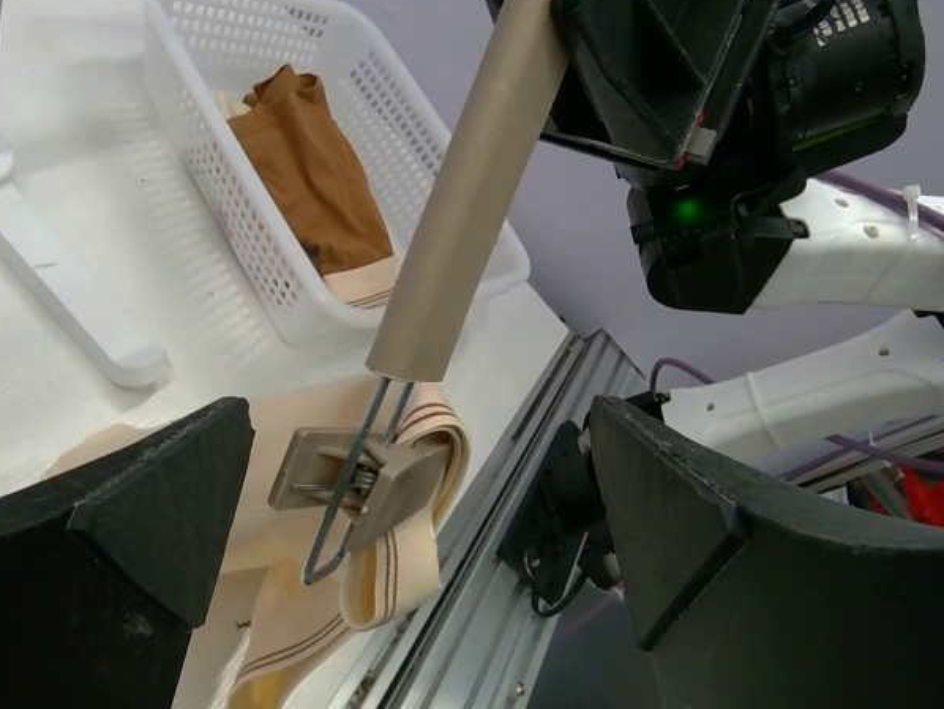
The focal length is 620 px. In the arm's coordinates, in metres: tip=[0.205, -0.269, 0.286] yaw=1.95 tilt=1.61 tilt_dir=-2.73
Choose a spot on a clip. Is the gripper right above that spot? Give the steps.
Clip: at (348, 480)
Spot straight below the gripper: (405, 417)
Gap right in the picture: about -0.006 m
Gap up in the picture: about -0.013 m
Picture right, in the arm's axes = (cos(yaw), sin(yaw)) = (cos(1.95), sin(1.95)) = (-0.370, 0.929)
Picture up, in the arm's axes = (-sin(yaw), cos(yaw)) = (-0.929, -0.370)
Move = gap right * picture right + gap up * picture up = -0.006 * (-0.370, 0.929) + (-0.013) * (-0.929, -0.370) = (0.014, -0.001) m
Target = tip + move = (0.205, -0.269) + (0.014, -0.001) = (0.219, -0.270) m
Distance to move = sqrt(0.014^2 + (-0.001)^2) = 0.014 m
Lined up (within 0.02 m)? 0.014 < 0.02, so yes
